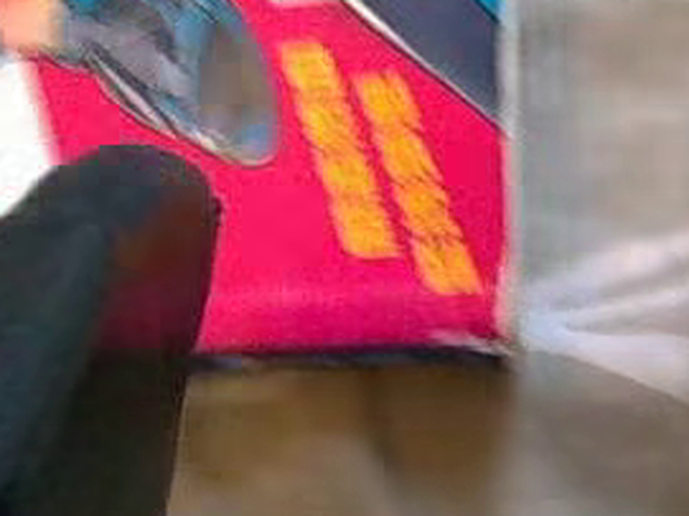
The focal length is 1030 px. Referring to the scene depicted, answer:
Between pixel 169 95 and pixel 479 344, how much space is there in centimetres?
5.0

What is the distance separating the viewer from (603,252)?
11.5 cm

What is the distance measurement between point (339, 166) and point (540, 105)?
2.5cm

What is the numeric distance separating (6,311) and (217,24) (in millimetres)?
74

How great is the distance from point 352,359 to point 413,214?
1.9 cm

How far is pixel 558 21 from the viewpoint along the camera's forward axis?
0.393 ft

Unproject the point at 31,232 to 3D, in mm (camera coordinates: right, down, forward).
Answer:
(-22, -2, 74)

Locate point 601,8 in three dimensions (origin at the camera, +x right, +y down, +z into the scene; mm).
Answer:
(30, -30, 119)

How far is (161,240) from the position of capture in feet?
0.27

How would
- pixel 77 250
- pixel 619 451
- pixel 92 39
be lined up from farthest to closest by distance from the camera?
pixel 92 39 > pixel 619 451 > pixel 77 250

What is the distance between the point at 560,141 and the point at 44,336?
7.2cm

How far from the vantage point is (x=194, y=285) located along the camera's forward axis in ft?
0.31

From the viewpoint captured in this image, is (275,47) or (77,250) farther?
(275,47)

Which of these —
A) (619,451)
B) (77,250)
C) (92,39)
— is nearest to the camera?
(77,250)

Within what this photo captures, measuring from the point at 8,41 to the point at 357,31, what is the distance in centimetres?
4.7

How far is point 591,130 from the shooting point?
0.12m

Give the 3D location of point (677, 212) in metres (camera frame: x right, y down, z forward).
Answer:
(0.038, -0.005, 0.114)

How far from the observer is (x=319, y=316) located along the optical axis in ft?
0.40

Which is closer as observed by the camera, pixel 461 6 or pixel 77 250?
pixel 77 250

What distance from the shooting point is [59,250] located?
7.2cm

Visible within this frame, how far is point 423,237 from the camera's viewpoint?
0.393 feet

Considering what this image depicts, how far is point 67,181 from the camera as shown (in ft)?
0.27
